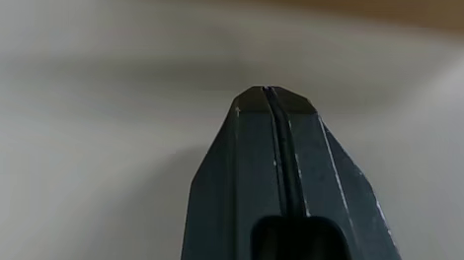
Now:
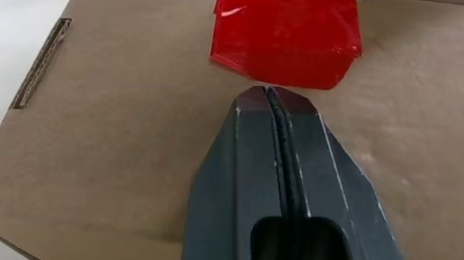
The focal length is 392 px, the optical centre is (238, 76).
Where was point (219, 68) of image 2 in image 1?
out of view
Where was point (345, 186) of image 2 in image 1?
on the gripper
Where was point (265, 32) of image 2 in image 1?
out of view
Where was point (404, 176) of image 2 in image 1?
out of view
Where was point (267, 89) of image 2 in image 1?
on the gripper
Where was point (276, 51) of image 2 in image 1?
out of view
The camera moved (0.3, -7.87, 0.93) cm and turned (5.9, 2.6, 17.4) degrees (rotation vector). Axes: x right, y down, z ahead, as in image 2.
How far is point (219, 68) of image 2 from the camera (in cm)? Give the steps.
Match in image 1: out of view, so can't triangulate
Depth ≈ 11.4 cm
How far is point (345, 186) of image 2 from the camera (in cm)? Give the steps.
Match in image 1: it moves with the camera, so can't triangulate
Depth ≈ 6.1 cm
